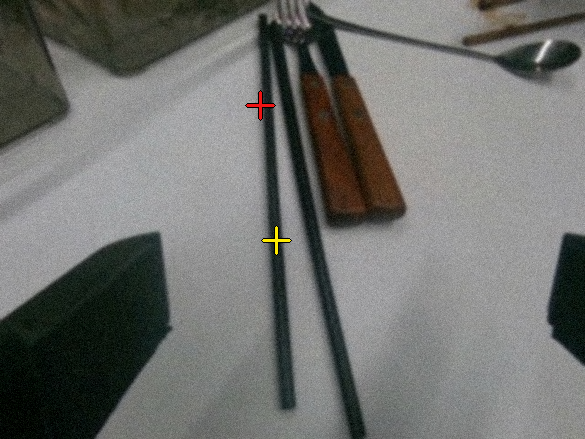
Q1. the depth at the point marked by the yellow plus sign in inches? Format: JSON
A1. {"answer_in": 6.2}

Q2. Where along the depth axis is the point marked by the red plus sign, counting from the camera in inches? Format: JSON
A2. {"answer_in": 8.4}

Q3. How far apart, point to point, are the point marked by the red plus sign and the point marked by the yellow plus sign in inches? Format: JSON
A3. {"answer_in": 3.5}

